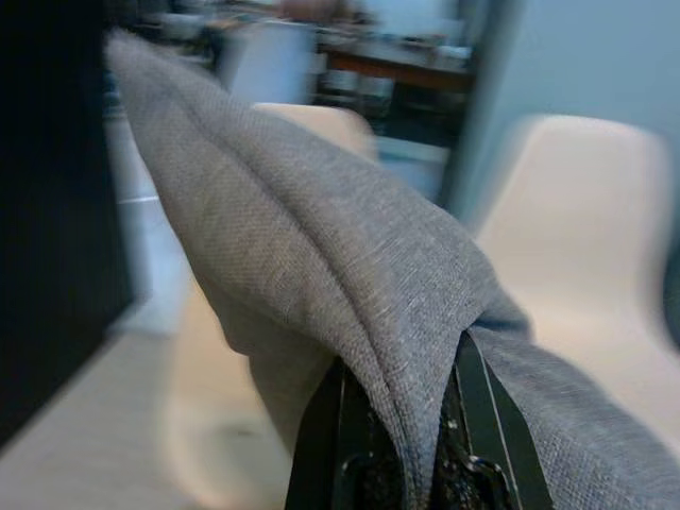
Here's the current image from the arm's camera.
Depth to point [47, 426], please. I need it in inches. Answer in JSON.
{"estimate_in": 34.4}
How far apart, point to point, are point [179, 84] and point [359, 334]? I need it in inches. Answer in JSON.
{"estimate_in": 4.1}
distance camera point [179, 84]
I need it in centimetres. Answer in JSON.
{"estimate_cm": 13.2}
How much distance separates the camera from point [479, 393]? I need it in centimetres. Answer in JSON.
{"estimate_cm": 7.1}
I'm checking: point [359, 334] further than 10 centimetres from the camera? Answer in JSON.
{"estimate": false}
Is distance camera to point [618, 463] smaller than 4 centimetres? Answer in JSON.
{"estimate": false}
